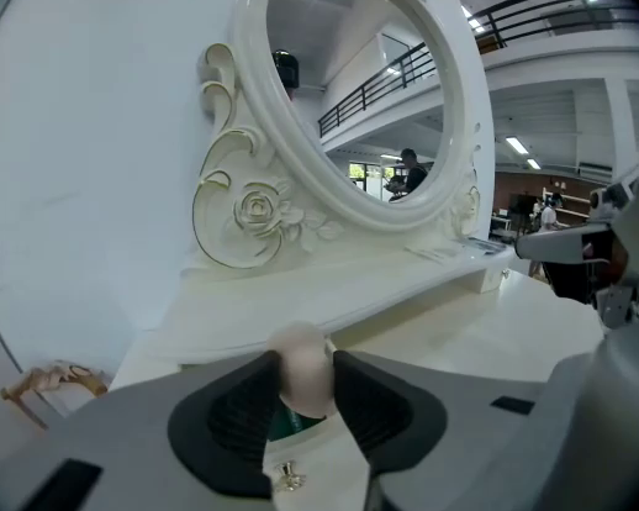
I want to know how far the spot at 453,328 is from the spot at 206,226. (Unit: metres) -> Approximately 0.401 m.
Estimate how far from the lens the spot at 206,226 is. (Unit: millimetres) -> Around 205 mm.
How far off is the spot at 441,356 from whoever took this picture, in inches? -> That's 8.6 in.
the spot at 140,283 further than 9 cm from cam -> yes
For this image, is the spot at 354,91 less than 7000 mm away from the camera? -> yes
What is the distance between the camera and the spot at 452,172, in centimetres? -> Maybe 35.3 cm.
